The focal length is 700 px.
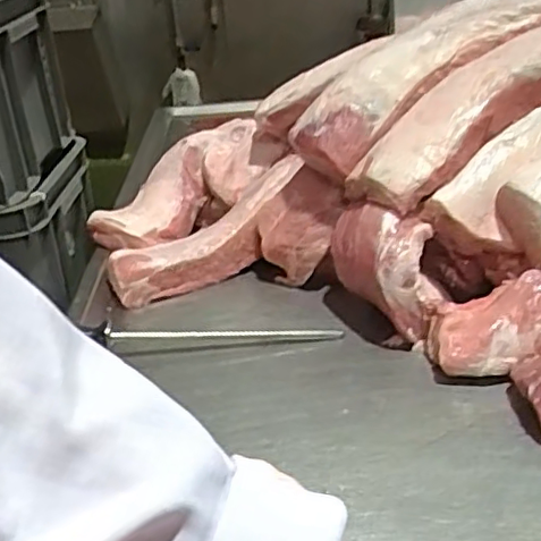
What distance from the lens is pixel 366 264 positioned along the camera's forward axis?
0.877m

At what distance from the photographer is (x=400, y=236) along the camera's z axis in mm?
875

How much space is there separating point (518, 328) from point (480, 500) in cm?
23.5

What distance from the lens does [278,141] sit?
1197 millimetres

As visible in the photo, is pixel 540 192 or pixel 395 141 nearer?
pixel 540 192

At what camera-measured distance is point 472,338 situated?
0.815m

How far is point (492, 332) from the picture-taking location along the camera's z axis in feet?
2.658

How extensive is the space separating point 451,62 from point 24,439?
899 mm

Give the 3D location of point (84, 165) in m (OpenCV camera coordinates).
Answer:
(-0.308, -0.175, 1.163)

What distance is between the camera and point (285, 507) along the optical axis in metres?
0.288

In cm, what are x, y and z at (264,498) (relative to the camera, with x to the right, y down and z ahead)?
(-0.2, 9.4, 29.1)

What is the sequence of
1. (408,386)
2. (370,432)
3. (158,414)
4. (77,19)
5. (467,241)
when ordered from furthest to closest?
(77,19)
(467,241)
(408,386)
(370,432)
(158,414)

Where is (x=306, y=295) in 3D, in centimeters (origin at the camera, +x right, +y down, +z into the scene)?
(5.4, 3.7, 104.3)

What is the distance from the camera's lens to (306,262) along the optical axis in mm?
1033

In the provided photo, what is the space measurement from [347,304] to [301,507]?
0.733 metres

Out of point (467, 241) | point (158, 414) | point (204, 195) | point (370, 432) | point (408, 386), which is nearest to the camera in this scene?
point (158, 414)

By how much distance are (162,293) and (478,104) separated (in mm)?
504

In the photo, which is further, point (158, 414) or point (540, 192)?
point (540, 192)

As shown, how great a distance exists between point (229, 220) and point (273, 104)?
21.2cm

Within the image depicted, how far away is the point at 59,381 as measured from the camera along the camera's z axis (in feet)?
0.901

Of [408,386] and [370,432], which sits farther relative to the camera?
[408,386]

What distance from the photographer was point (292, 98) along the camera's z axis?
1.150 meters

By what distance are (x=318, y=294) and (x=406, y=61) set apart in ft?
1.176
